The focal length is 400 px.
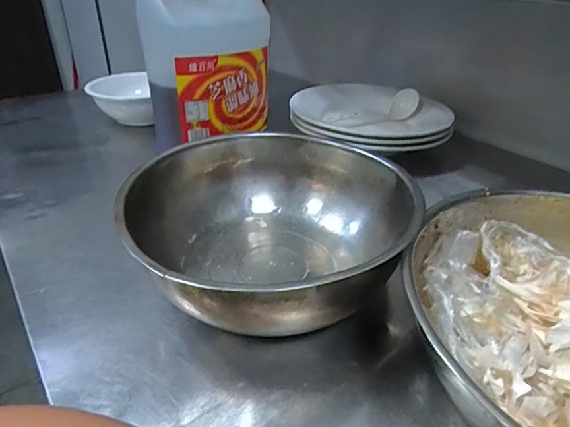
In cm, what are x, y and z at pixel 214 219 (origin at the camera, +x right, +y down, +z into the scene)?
(-8.7, 0.8, 49.5)

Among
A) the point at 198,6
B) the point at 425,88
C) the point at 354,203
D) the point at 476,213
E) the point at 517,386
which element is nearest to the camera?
the point at 517,386

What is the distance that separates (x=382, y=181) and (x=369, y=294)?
168mm

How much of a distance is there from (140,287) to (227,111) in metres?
0.29

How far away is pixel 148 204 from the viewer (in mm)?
429

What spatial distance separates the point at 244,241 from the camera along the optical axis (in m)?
0.49

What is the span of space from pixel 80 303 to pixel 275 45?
3.328 ft

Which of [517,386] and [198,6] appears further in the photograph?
[198,6]

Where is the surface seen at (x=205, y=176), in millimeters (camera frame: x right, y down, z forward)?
(-95, -44, 482)

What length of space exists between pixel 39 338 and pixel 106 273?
0.336 ft

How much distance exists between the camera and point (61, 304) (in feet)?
1.34

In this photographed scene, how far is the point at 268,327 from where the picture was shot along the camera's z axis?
1.065 ft

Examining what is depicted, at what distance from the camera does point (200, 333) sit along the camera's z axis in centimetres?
37.4

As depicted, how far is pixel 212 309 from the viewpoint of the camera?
313 millimetres

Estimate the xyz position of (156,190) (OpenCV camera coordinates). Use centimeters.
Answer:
(-13.9, -2.5, 43.7)

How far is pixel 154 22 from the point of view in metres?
0.55

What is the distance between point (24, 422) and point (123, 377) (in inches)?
4.15

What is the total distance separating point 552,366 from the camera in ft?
0.87

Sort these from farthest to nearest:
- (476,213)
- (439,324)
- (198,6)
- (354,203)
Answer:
(198,6)
(354,203)
(476,213)
(439,324)

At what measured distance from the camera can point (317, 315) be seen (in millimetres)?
327

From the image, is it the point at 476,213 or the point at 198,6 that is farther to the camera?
the point at 198,6

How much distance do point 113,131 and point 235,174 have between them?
0.42 m

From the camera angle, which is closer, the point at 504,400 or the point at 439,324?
the point at 504,400
